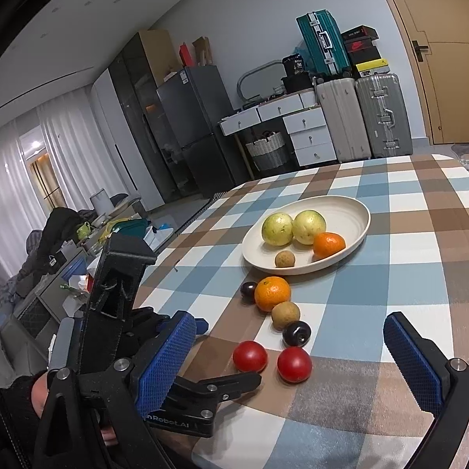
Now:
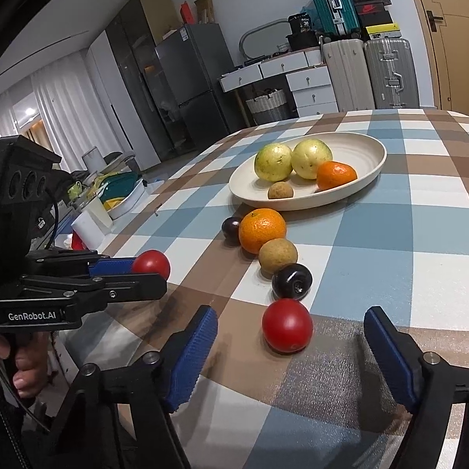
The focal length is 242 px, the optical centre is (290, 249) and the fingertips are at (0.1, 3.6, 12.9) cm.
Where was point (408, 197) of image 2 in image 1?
[388, 257]
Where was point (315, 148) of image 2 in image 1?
[311, 220]
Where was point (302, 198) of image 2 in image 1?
[302, 267]
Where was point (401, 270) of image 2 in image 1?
[377, 320]
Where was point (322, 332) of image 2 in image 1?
[319, 368]
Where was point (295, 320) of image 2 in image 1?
[299, 360]
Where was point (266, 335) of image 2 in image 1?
[280, 371]
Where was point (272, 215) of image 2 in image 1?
[279, 283]
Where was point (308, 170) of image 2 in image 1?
[306, 239]
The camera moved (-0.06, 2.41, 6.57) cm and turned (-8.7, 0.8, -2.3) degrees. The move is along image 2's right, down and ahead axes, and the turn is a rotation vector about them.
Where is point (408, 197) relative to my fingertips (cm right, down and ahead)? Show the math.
Match in image 1: (388, 257)
Lens distortion: too large to triangulate
Estimated depth ~ 21.6 cm
Right of the camera ~ 11.8 cm
Down from the camera ~ -5.2 cm
From the fingertips = (right, down, depth) - fingertips = (11.8, -5.2, 21.6) - (0.1, 3.6, 12.9) = (11.7, -8.8, 8.7) cm
Between the fingers? no
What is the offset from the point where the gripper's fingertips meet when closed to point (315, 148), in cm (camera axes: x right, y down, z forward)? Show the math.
Match in image 1: (311, 220)
Lens distortion: too large to triangulate
Estimated depth ~ 24.8 cm
Right of the camera ~ 2.7 cm
Down from the camera ~ -11.2 cm
From the fingertips = (right, down, depth) - fingertips = (2.7, -11.2, 24.8) - (0.1, 3.6, 12.9) = (2.6, -14.8, 11.9) cm
Between the fingers? no
